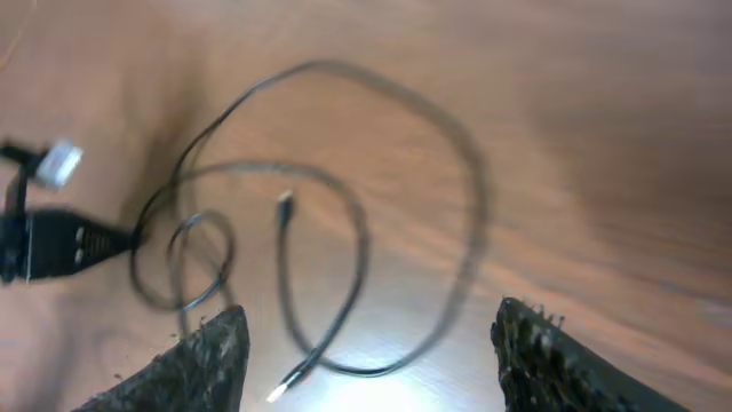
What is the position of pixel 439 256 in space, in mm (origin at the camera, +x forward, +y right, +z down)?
(284, 59, 40)

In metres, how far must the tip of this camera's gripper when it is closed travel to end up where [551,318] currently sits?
0.198

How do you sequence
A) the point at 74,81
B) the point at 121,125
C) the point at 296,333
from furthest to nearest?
the point at 74,81 → the point at 121,125 → the point at 296,333

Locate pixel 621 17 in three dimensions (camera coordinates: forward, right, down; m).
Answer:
(0.274, 0.193, -0.139)

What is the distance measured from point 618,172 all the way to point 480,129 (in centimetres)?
9.9

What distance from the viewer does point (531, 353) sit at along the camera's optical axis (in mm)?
75

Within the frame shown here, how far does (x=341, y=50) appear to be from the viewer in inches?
14.93

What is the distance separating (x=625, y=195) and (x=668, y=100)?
72 mm

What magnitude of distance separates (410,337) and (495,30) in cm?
26.2

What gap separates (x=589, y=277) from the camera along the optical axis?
24.1cm

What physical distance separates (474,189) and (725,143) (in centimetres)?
15.4

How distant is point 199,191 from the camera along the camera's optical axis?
41.2 cm

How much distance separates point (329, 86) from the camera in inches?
14.67

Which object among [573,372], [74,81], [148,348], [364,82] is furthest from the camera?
[74,81]

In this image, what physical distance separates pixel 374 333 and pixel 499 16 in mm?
284

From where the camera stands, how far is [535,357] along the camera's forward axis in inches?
2.88

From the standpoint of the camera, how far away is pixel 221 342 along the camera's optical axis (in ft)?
0.263

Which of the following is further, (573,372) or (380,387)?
(380,387)

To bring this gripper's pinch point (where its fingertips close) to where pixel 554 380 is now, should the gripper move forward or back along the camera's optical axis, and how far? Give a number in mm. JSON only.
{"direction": "back", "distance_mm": 28}

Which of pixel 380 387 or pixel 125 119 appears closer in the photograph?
pixel 380 387

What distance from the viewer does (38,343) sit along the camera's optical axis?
1.513ft

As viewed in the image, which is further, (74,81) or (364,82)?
(74,81)

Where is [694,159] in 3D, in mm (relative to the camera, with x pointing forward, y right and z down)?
(234, 212, -29)

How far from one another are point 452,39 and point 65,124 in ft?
1.966

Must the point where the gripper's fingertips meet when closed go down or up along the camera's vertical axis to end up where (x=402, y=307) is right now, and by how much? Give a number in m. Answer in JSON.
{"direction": "down", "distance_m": 0.044}

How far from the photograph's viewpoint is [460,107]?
0.309 m

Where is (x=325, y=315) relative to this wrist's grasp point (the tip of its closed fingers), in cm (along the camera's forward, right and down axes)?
(21.6, -3.1, 5.8)
